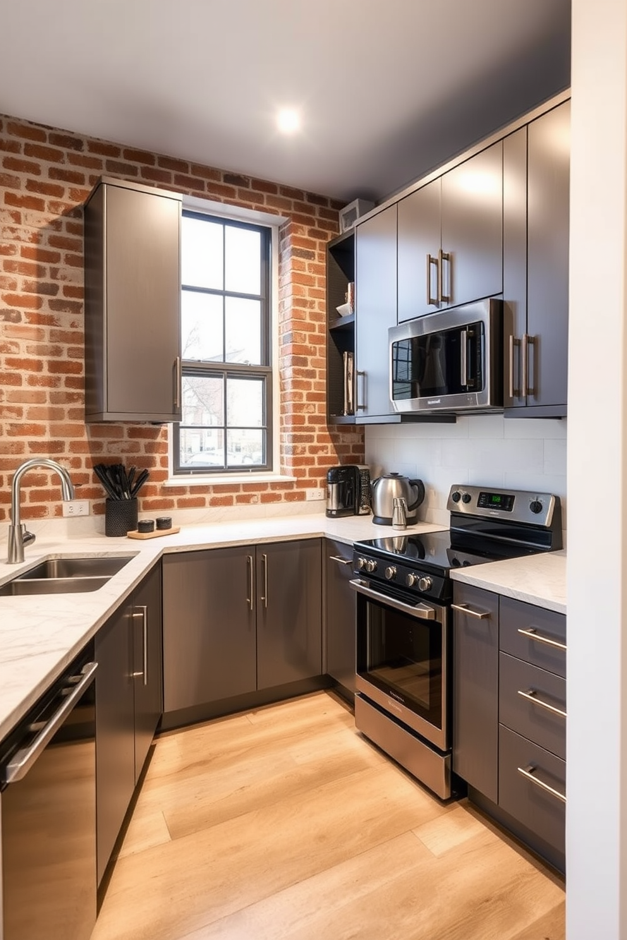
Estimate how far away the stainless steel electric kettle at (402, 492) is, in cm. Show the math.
Edge pixels: (371, 498), (424, 498)
Actual size ≈ 29.2 cm
Apparent size = 424 - 371 = 53 px
Focal length ≈ 530 px
Distance from the camera = focal length * actual size / apparent size = 530 * 29.2 / 53 = 292.0 cm
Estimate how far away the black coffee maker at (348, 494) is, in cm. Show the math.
Edge pixels: (347, 465), (347, 516)
Actual size ≈ 31.1 cm
Apparent size = 516 - 465 = 51 px
Distance from the camera = focal length * actual size / apparent size = 530 * 31.1 / 51 = 323.2 cm
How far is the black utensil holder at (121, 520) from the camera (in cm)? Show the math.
Edge pixels: (119, 499), (119, 537)
Actual size ≈ 18.9 cm
Apparent size = 537 - 499 = 38 px
Distance from the camera = focal length * actual size / apparent size = 530 * 18.9 / 38 = 263.6 cm
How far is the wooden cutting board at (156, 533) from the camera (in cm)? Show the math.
Edge pixels: (127, 536), (179, 531)
Actual size ≈ 25.7 cm
Apparent size = sqrt((179 - 127)^2 + (536 - 531)^2) = 52 px
Distance from the camera = focal length * actual size / apparent size = 530 * 25.7 / 52 = 261.9 cm
